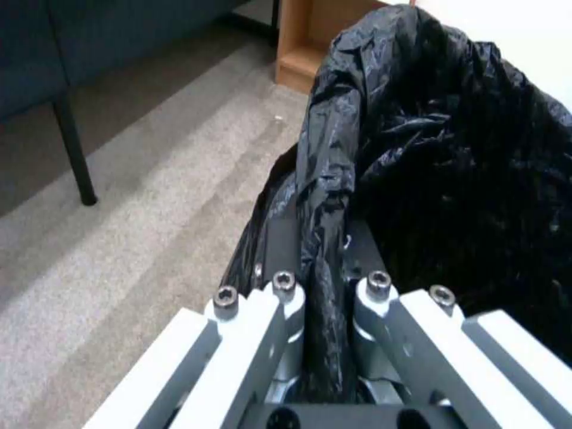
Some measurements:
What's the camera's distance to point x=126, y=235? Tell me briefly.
Looks like 57.1 cm.

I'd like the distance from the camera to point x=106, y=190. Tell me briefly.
About 63.3 cm.

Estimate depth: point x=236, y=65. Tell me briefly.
Maybe 111.1 cm.

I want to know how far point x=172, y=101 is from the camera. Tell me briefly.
It's 89.2 cm away.

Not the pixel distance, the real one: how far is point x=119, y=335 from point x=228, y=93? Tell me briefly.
approx 68.2 cm

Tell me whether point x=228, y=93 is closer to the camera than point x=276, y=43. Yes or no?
yes

